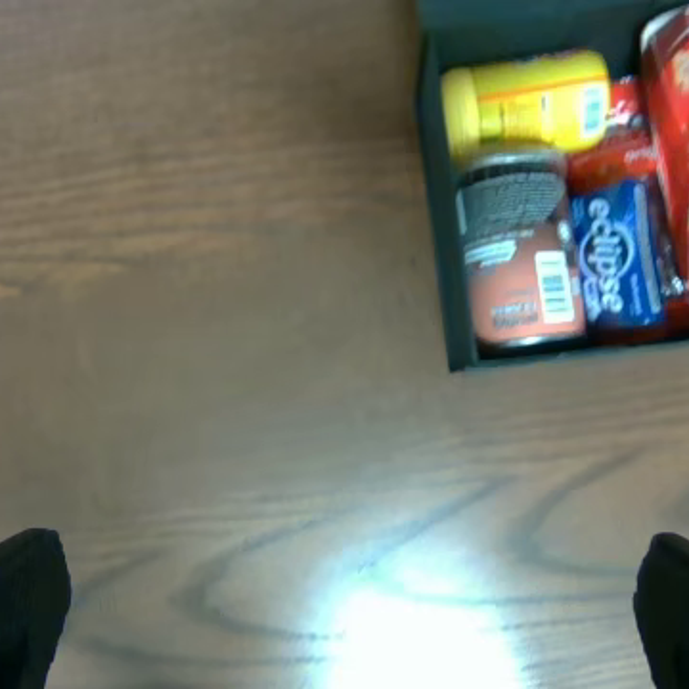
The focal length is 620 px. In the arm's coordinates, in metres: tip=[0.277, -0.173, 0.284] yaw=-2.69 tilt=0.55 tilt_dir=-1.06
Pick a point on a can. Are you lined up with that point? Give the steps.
Can: at (519, 247)
Going straight down, the gripper lands at: (362, 442)
Offset right in the image: about 0.082 m
Offset up in the image: about 0.106 m
Image right, in the arm's axes = (cos(yaw), sin(yaw)) = (cos(-2.69), sin(-2.69)) = (-0.900, -0.436)
Image up, in the arm's axes = (-sin(yaw), cos(yaw)) = (0.436, -0.900)
Move = offset right * image right + offset up * image up = 0.082 * (-0.900, -0.436) + 0.106 * (0.436, -0.900) = (-0.028, -0.131) m
Target = tip + move = (0.277, -0.173) + (-0.028, -0.131) = (0.249, -0.304) m
Length of the move = sqrt((-0.028)^2 + (-0.131)^2) = 0.134 m
Lined up (within 0.02 m)? 0.134 >= 0.02, so no
